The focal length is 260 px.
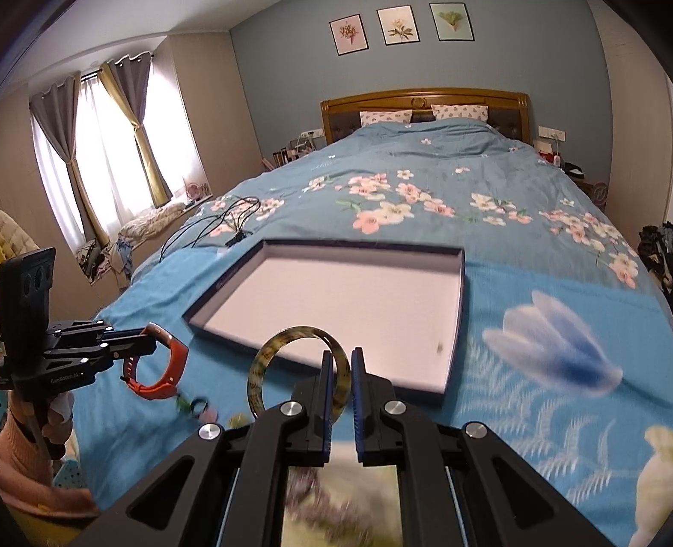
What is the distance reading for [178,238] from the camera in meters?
0.941

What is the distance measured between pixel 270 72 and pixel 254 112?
0.544 m

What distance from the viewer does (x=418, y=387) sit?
158mm

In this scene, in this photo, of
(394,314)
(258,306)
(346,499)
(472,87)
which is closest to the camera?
(346,499)

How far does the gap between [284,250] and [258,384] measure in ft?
0.927

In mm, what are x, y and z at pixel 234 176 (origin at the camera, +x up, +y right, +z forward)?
(1061, -1089, 2553)

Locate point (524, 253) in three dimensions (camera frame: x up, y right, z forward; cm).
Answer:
(4.7, 36.9, 42.1)

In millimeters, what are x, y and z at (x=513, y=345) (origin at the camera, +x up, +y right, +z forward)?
(-62, 161, 193)

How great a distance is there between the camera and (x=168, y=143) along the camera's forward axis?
2015 mm

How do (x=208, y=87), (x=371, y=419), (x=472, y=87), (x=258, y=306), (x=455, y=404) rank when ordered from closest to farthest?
(x=371, y=419)
(x=455, y=404)
(x=258, y=306)
(x=472, y=87)
(x=208, y=87)

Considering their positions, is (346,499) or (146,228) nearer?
(346,499)

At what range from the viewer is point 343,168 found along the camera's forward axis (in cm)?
96.1

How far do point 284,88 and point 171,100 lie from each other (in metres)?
1.175

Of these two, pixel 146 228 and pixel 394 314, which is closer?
pixel 394 314

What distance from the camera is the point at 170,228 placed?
6.454 feet

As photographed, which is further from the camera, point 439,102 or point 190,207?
point 190,207

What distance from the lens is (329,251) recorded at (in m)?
0.363

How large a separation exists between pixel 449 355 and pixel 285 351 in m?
0.155

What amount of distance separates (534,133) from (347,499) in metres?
2.415

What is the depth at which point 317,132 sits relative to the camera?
235.4 centimetres

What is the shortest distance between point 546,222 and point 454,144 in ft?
3.432

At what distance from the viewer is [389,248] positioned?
1.065 ft

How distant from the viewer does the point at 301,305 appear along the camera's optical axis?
0.301 metres
